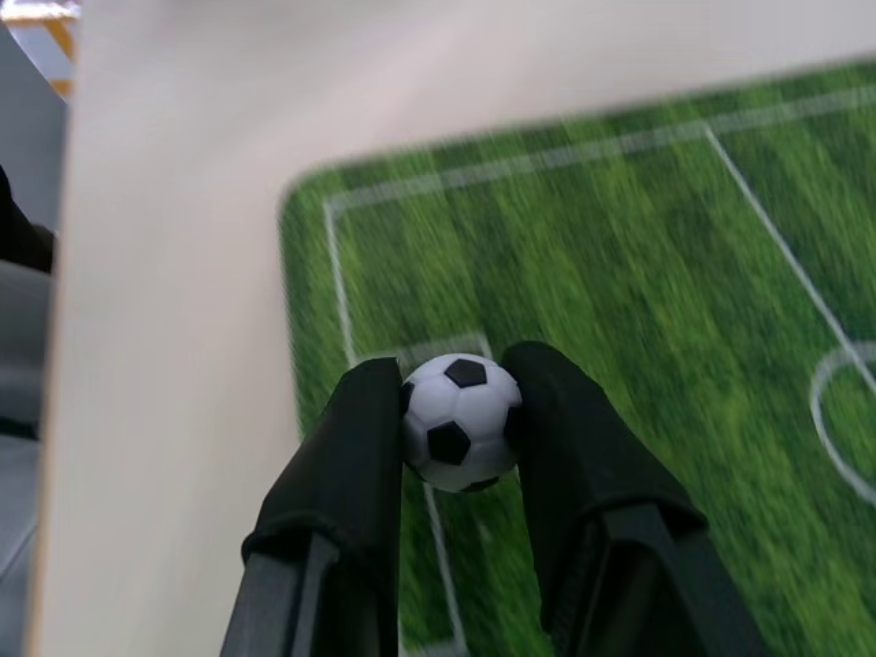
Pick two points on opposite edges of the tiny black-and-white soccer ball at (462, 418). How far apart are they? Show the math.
Real span ≈ 2.2 cm
Opposite edges: (462, 353), (462, 490)
Span in the image = 490 - 353 = 137 px
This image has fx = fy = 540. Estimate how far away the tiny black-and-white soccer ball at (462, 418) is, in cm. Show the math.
Distance from the camera = focal length * real span / span in the image = 540 * 2.2 / 137 = 8.7 cm
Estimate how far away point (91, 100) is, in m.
0.18
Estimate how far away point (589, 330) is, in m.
0.13
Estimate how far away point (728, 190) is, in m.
0.14
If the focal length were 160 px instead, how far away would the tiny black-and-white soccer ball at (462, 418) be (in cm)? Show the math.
Distance from the camera = focal length * real span / span in the image = 160 * 2.2 / 137 = 2.6 cm
